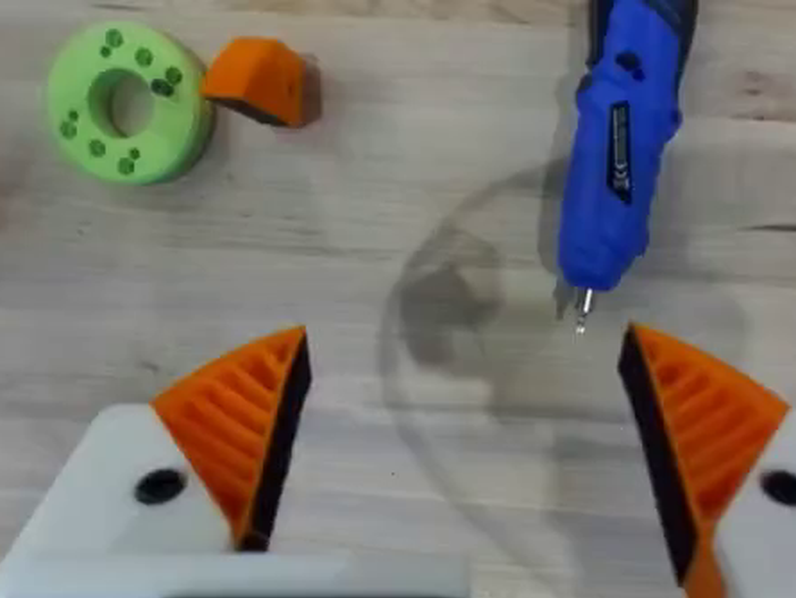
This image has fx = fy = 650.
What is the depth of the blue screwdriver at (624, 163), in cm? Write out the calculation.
Physical size: about 4.6 cm
Edge pixels: (570, 156), (659, 169)
Apparent size = sqrt((659 - 570)^2 + (169 - 156)^2) = 90 px
Distance = focal length * physical size / apparent size = 650 * 4.6 / 90 = 33.2 cm
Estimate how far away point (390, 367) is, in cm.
39.4
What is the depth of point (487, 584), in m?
0.409
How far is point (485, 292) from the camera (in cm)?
38.5
